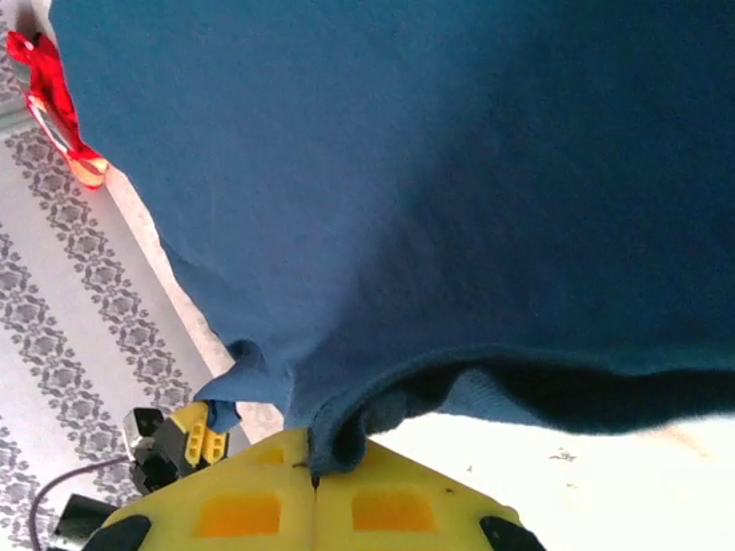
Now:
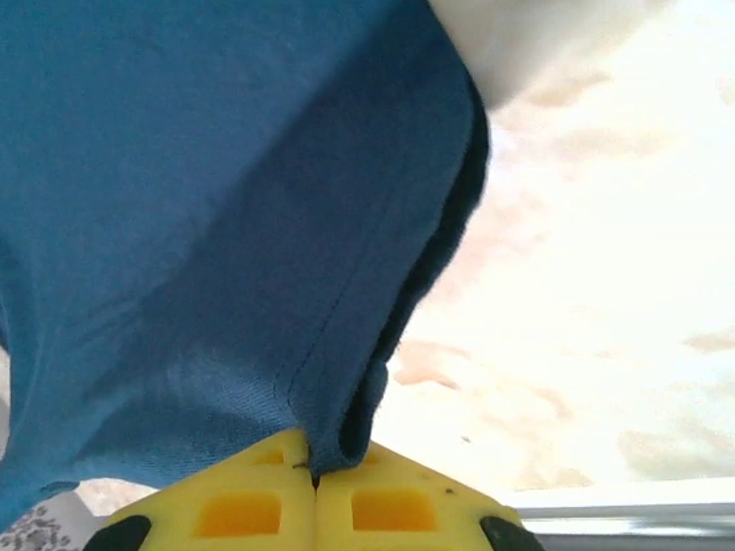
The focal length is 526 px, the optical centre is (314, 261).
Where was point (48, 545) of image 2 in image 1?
hidden
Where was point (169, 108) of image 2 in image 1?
[451, 247]
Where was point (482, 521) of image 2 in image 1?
on the gripper
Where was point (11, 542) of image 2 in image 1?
hidden
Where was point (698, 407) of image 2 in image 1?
out of view
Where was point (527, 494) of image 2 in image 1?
out of view
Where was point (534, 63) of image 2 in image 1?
out of view
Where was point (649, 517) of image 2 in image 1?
out of view
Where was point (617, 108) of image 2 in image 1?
out of view
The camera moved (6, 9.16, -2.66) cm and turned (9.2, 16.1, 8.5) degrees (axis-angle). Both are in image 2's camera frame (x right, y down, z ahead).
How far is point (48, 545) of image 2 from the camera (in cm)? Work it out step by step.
Match in image 1: hidden, so can't triangulate
Depth ≈ 78.9 cm
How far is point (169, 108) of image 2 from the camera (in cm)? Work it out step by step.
Match in image 1: (451, 247)
Lens distortion: small
Corrected for the turn = (451, 247) rotated by (-9.2, -16.1, -8.5) degrees = (304, 322)
Shift in y = 322 − 108 = 214 px
Pixels from centre = 322 − 261 = 61 px
Depth = (focal length × move down − pixels from centre × move ahead) / shift = (526 × 9.16 − 61 × (-2.66)) / 214 = (4818.16 − (-162.26)) / 214 = 4980.42 / 214 = 23.3 cm
